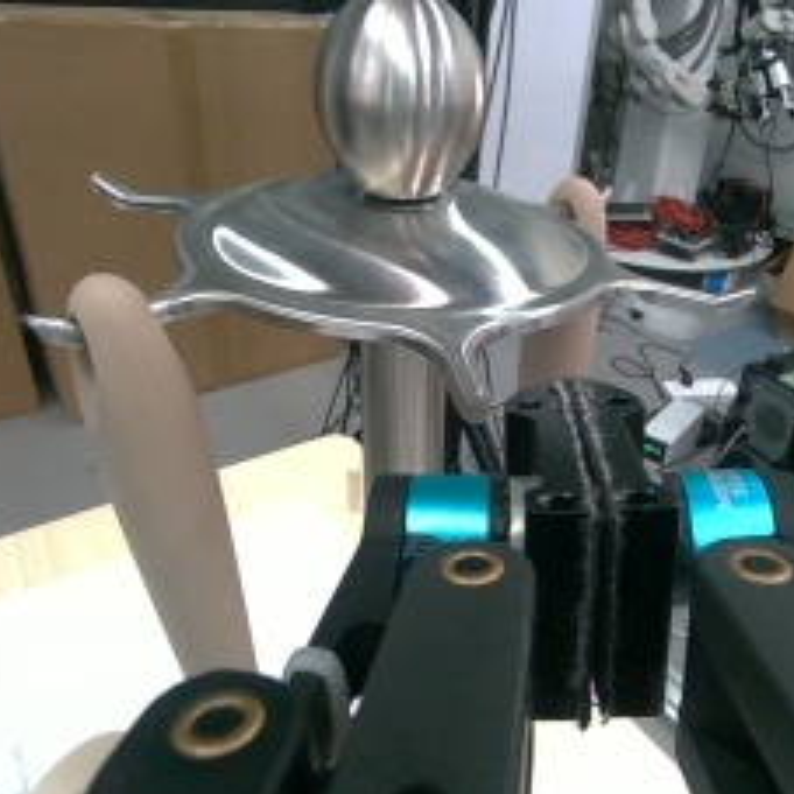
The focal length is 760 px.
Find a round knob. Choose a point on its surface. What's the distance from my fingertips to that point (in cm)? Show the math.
Where the fingertips would meet: at (550, 462), depth ~ 11.2 cm
Round knob: at (400, 64), depth ~ 12.8 cm
Forward = object depth - fingertip depth = 12.8 - 11.2 = 1.6 cm
Right of the fingertips ~ -2.4 cm
Down from the fingertips ~ -6.6 cm
Straight-line distance = sqrt(forward**2 + right**2 + down**2) = sqrt(1.6**2 + (-2.4)**2 + (-6.6)**2) = 7.2 cm
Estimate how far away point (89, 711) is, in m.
0.488
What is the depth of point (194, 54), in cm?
162.3
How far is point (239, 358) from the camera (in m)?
2.025
